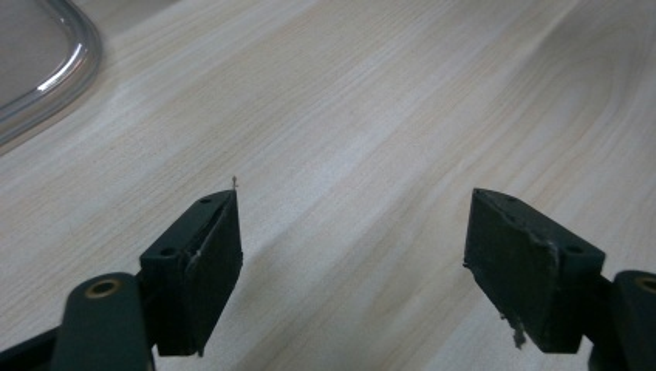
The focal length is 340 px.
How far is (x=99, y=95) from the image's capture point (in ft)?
0.477

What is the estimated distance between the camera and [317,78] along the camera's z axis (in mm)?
155

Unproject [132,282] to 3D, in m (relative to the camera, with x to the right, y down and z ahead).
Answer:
(-0.038, 0.019, 0.064)

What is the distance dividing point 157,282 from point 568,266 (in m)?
0.076

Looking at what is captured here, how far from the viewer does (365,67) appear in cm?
16.0

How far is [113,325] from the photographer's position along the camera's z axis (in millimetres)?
54

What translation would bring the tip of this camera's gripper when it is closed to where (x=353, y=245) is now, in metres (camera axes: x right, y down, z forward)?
(0.000, 0.014, 0.010)

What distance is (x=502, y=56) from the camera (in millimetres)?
167

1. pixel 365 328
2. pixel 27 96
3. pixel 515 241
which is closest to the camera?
pixel 515 241

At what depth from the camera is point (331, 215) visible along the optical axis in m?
0.128

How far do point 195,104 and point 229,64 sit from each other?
26 millimetres

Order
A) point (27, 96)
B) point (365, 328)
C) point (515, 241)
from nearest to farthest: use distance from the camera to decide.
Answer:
point (515, 241), point (365, 328), point (27, 96)

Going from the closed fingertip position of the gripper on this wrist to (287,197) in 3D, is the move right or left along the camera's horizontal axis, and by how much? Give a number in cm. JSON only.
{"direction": "left", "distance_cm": 2.5}

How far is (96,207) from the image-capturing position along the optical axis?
0.124 meters

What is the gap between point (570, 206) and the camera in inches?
5.28

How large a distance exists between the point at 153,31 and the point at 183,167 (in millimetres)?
79

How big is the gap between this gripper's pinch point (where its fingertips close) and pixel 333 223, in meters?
0.016

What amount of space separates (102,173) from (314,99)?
0.298ft

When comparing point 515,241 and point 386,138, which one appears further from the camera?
point 386,138

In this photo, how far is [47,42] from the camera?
152 mm

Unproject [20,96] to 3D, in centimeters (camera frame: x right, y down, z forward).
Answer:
(-13.0, -3.8, 14.1)

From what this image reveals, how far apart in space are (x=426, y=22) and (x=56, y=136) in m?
0.179

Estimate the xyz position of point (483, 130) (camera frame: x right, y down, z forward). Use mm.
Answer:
(68, -24, 148)

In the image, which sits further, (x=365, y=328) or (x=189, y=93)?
(x=189, y=93)

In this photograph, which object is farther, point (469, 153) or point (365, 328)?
point (469, 153)

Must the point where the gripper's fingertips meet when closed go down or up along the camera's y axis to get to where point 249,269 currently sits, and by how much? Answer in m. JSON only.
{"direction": "down", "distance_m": 0.022}
